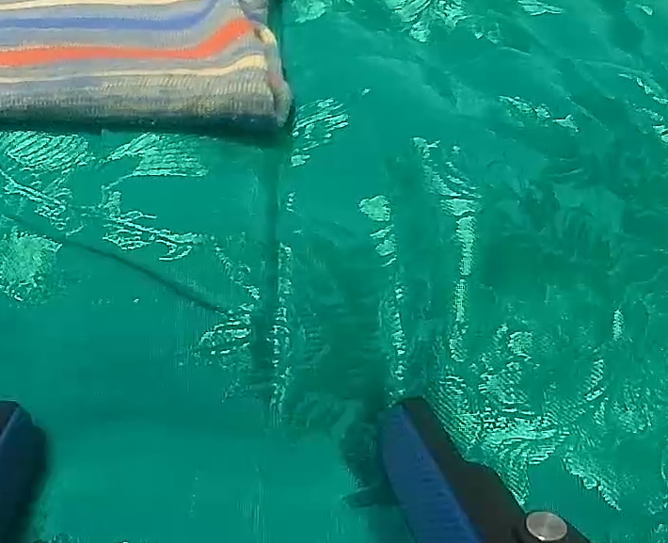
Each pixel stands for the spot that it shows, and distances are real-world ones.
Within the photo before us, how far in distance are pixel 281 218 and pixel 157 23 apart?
115 millimetres

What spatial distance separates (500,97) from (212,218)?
0.351 feet

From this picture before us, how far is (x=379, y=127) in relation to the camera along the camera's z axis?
163 millimetres

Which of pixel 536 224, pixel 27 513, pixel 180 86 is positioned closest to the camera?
pixel 27 513

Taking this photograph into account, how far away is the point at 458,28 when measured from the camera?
0.713 feet

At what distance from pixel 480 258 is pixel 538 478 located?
52 millimetres

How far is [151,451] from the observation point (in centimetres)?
10.1

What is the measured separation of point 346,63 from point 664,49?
14.9 cm

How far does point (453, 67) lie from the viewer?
0.195 metres

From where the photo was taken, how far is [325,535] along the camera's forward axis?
0.305 feet

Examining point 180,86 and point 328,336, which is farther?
point 180,86

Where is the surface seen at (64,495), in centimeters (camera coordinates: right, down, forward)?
(-4.8, 4.2, 9.3)

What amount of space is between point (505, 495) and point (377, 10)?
0.667ft

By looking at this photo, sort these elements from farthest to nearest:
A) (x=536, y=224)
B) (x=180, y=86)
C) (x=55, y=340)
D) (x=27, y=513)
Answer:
1. (x=180, y=86)
2. (x=536, y=224)
3. (x=55, y=340)
4. (x=27, y=513)

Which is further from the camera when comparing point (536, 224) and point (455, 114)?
point (455, 114)

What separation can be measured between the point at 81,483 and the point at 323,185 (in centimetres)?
8.9

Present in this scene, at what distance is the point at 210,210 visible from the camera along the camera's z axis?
0.450ft

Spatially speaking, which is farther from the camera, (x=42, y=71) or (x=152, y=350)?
(x=42, y=71)

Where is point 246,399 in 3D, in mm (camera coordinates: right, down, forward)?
(-16, 25, 108)

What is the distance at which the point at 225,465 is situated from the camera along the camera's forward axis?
3.94 inches

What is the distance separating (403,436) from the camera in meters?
0.098

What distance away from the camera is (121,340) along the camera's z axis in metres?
0.113

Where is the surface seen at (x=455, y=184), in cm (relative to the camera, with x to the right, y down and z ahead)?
(3.2, -2.2, 14.7)
